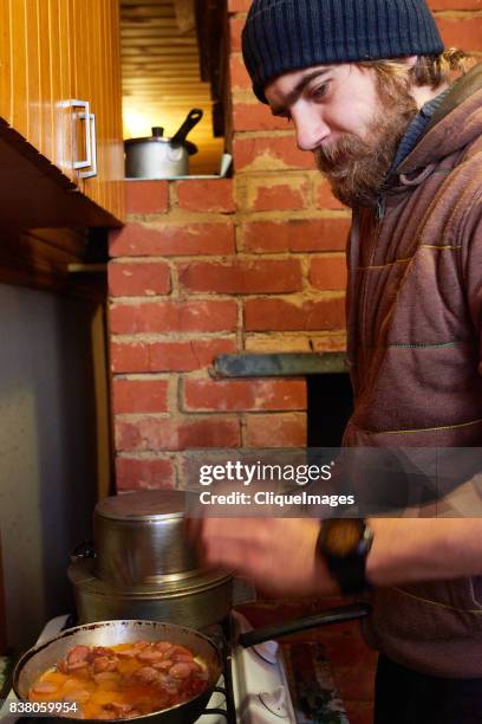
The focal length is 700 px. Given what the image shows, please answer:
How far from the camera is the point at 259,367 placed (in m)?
1.25

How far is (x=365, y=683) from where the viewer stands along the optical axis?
1.37 metres

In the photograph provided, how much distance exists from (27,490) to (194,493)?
1008 mm

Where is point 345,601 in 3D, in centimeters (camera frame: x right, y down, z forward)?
(19, 44, 129)

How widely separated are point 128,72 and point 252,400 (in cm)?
202

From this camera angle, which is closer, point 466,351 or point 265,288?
point 466,351

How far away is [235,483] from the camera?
0.66m

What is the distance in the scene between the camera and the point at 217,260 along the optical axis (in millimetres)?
1277

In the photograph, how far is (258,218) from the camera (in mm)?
1274

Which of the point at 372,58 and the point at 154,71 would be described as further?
the point at 154,71

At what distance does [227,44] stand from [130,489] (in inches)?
33.9

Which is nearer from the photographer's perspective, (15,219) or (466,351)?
(466,351)

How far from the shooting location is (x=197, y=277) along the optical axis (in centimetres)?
128

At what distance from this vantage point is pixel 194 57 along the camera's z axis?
2621mm

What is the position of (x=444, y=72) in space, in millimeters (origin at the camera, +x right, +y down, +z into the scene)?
(246, -349, 843)

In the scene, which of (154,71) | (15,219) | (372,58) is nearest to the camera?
(372,58)

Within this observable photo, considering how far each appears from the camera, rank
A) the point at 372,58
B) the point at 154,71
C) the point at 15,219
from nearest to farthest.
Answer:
the point at 372,58
the point at 15,219
the point at 154,71

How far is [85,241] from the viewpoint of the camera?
85.0 inches

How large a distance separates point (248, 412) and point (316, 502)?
0.62m

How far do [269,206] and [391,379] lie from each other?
0.63m

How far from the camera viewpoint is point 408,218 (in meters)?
0.79

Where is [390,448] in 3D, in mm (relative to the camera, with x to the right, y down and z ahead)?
(161, 93, 750)

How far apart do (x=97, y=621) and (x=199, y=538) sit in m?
0.43
